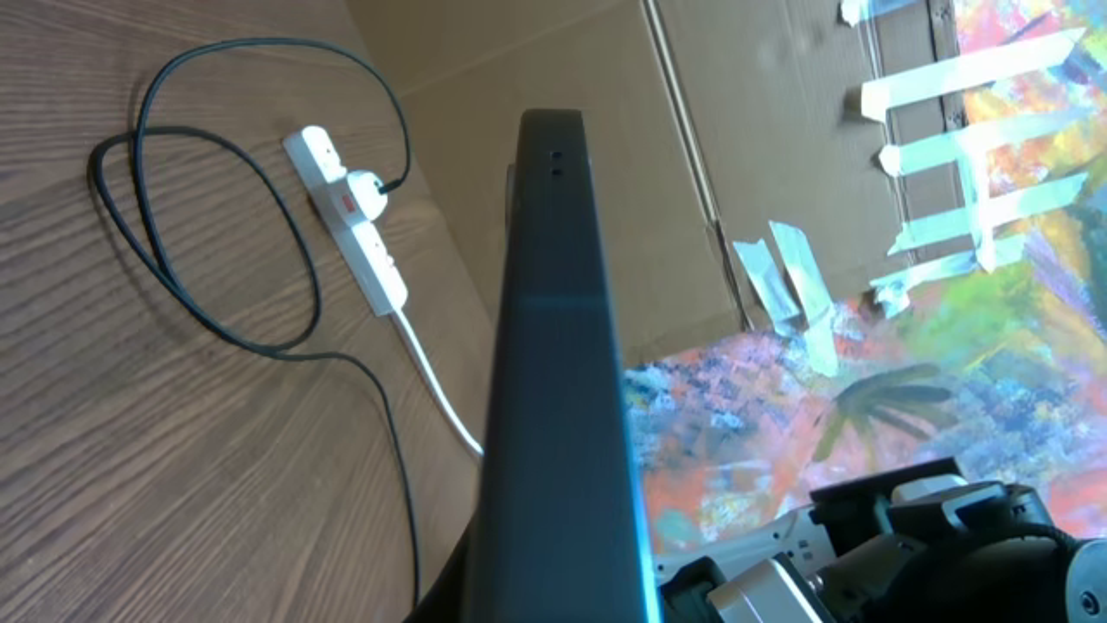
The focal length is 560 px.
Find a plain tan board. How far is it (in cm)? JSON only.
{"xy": [770, 59], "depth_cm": 88.8}
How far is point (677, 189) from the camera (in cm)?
96.4
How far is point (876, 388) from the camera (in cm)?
109.3
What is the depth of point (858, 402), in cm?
110.6
